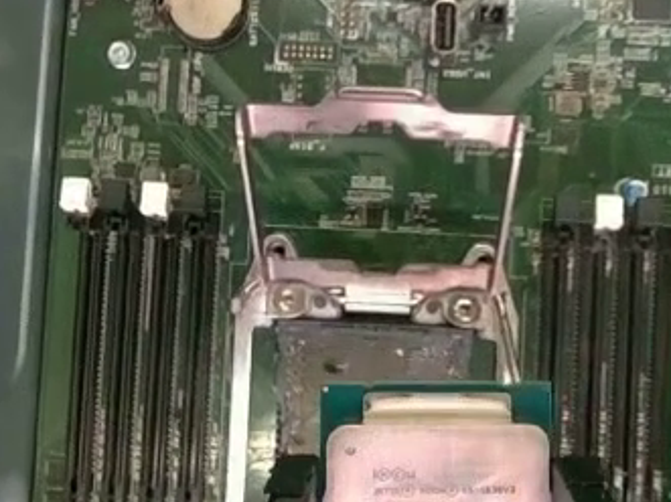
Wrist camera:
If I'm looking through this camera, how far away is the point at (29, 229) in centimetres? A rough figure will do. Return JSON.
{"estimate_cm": 22}

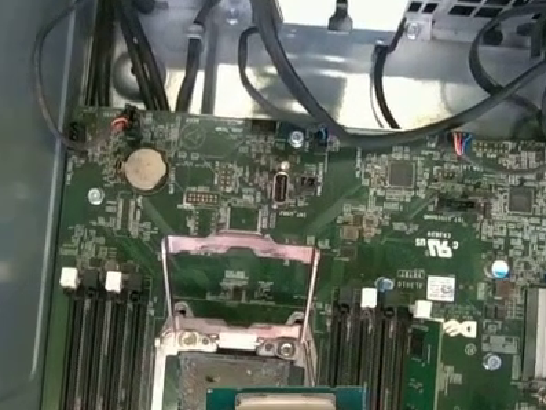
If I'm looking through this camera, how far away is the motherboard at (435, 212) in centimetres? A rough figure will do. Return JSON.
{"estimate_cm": 26}

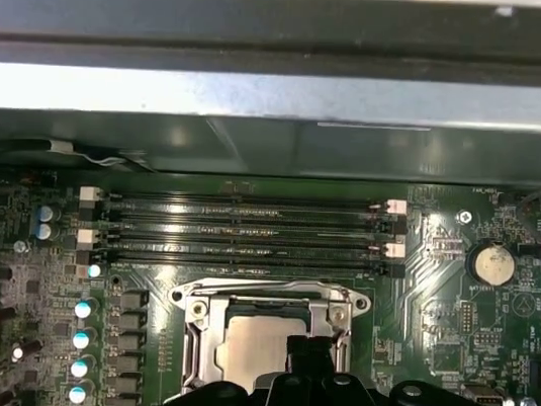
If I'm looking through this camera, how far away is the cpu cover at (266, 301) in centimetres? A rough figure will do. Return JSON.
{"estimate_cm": 20}

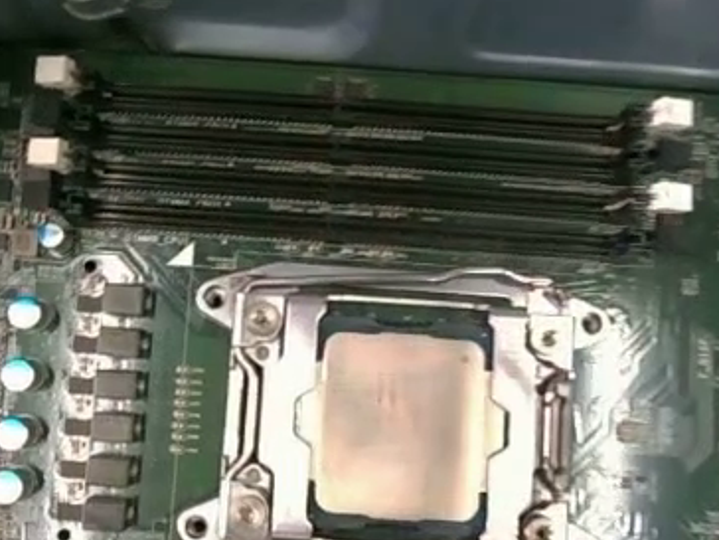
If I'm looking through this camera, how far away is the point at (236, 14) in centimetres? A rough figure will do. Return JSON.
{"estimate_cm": 19}

